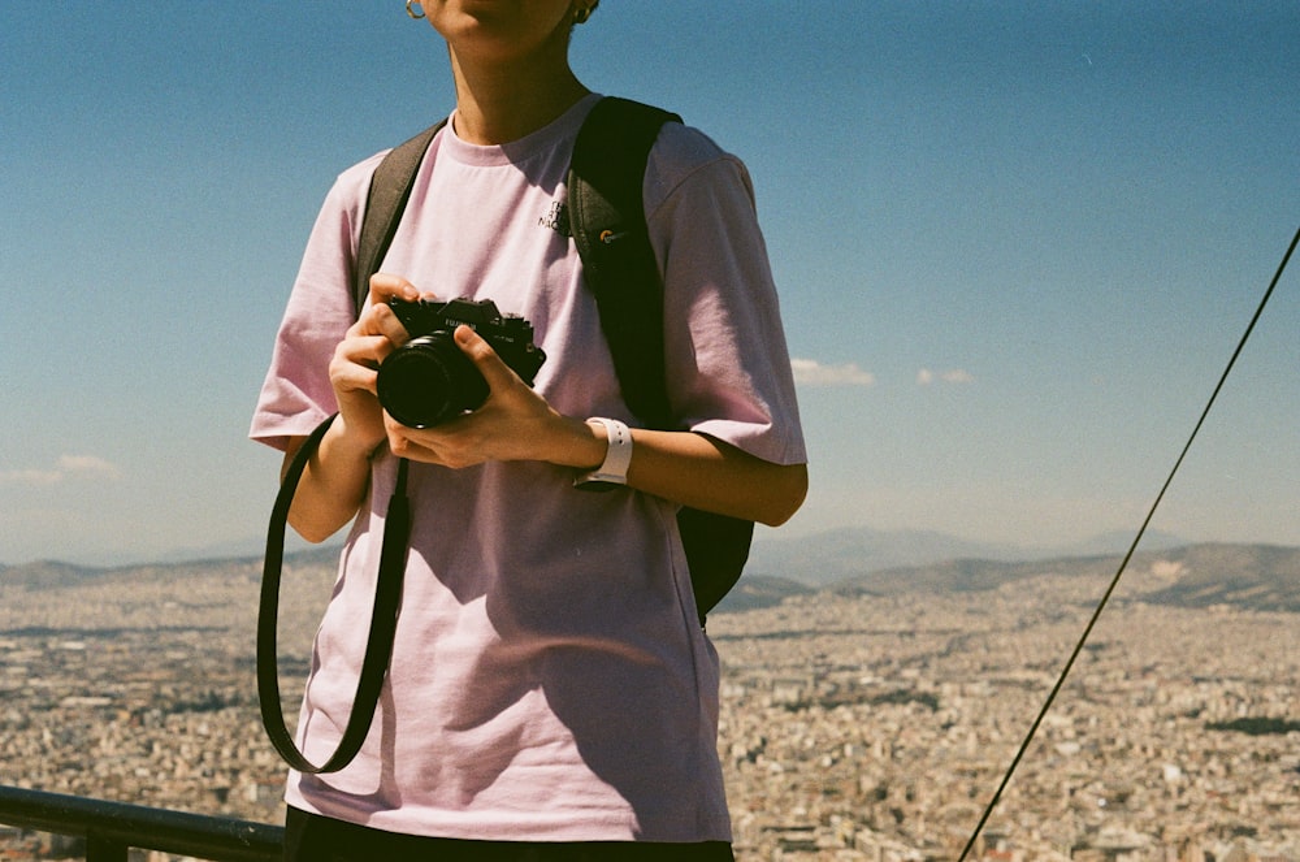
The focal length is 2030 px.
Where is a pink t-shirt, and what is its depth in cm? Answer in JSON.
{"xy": [521, 549], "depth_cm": 168.2}
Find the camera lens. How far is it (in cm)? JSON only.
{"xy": [429, 381], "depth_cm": 165.0}
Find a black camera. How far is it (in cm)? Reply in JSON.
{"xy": [442, 363], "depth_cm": 164.1}
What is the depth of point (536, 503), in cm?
170.8
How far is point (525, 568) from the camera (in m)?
1.67
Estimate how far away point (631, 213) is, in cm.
173.9
